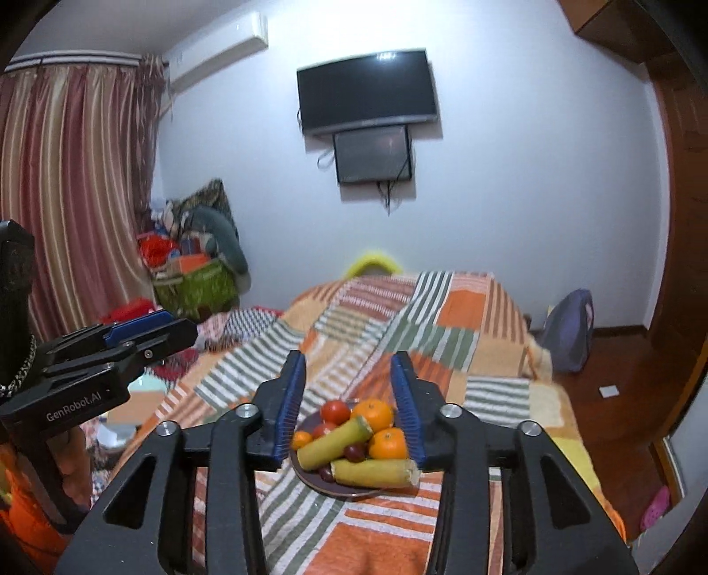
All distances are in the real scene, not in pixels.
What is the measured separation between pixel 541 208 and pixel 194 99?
92.86 inches

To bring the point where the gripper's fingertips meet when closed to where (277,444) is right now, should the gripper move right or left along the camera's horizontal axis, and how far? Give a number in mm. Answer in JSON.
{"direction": "left", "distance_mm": 20}

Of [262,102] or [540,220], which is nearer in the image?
[540,220]

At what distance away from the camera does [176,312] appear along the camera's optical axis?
1482 mm

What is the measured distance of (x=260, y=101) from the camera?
1308 mm

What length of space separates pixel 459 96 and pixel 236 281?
1.812 metres

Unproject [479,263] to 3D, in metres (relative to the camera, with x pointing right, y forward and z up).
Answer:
(0.720, 1.355, 0.161)

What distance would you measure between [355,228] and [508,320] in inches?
40.53

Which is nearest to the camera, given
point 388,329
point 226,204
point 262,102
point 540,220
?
point 388,329

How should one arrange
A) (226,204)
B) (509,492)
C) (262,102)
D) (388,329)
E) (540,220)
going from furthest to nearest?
(226,204) > (262,102) > (540,220) > (388,329) > (509,492)

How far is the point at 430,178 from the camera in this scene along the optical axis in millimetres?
1261

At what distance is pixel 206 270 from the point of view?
1.527 meters

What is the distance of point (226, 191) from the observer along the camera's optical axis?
5.234 feet

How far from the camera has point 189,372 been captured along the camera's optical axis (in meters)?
0.508

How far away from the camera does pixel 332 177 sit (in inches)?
55.04

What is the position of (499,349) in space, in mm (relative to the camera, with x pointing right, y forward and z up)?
(343, 533, -124)

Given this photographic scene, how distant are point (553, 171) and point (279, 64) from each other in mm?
1676

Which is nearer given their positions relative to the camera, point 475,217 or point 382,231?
point 475,217

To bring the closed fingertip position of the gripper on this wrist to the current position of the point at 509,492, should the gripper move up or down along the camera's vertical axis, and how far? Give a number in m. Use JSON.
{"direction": "down", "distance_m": 0.021}

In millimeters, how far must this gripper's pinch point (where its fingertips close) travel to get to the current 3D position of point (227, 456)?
81

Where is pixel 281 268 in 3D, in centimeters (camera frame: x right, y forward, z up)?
(-40.9, 169.8, 16.0)

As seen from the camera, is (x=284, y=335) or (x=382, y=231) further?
(x=382, y=231)

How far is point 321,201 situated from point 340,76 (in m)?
0.725

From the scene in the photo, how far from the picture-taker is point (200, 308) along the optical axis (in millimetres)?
1220

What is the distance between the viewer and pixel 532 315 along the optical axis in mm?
1357

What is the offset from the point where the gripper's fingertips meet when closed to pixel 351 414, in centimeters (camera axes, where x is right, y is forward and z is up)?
(0.7, 26.5, -15.0)

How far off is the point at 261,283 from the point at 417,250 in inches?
40.69
